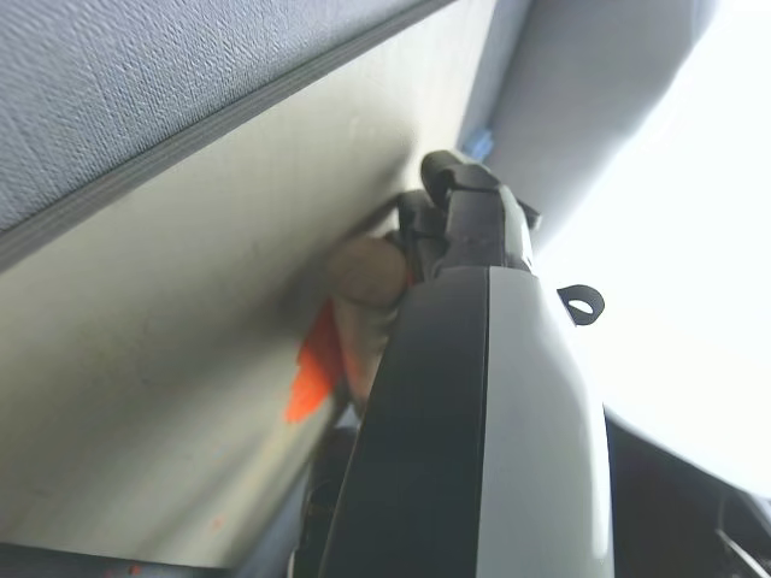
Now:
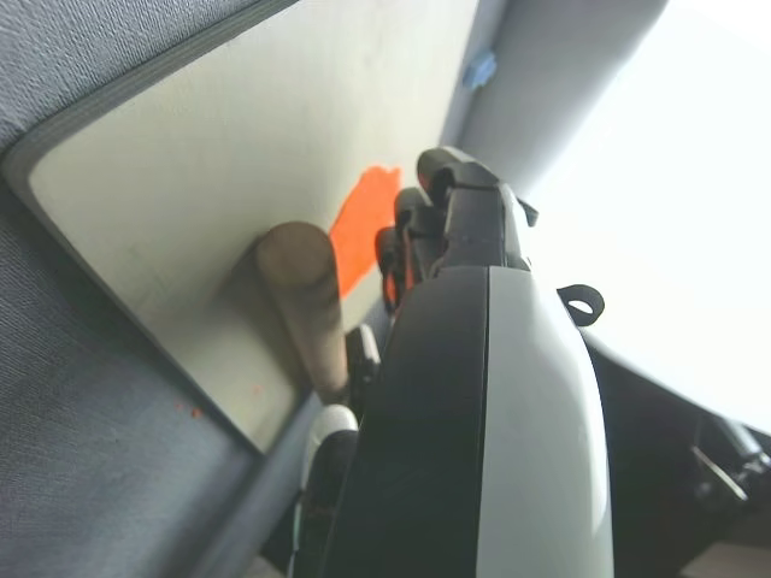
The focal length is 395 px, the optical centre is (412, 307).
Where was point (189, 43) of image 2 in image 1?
[48, 207]
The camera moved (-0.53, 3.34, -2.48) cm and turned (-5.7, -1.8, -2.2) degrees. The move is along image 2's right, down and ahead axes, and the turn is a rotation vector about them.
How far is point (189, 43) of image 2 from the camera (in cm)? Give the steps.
Match in image 1: (48, 207)
Lens distortion: small
Corrected for the turn = (48, 207) rotated by (5.7, 1.8, 2.2) degrees = (64, 154)
Shift in x = 64 - 189 = -125 px
Pixels from centre = 64 - 412 = -348 px
Depth = (focal length × move right - pixels from centre × move ahead) / shift = (395 × (-0.53) - (-348) × (-2.48)) / (-125) = (-209.35 - 863.04) / (-125) = -1072.39 / (-125) = 8.6 cm
